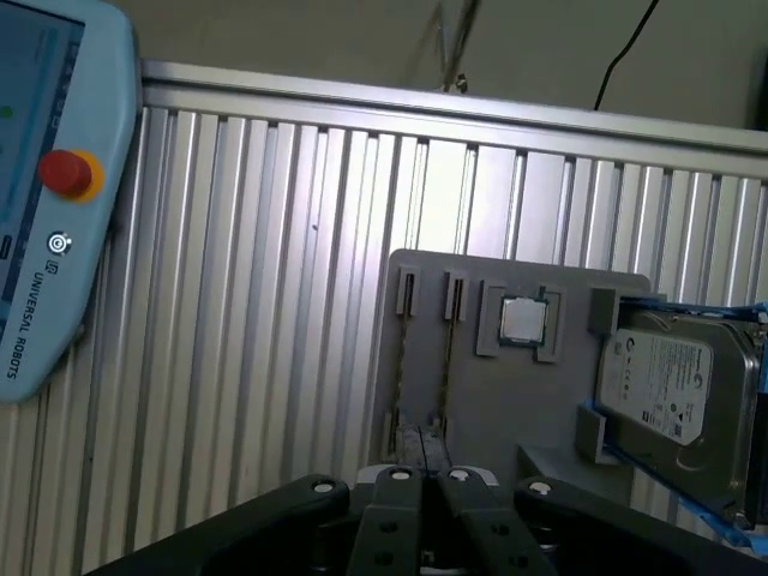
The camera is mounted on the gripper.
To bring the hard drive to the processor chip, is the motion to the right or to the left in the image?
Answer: Left
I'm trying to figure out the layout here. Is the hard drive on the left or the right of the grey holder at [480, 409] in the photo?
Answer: Right
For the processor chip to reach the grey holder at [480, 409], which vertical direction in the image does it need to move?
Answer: Down
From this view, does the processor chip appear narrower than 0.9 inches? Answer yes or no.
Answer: No
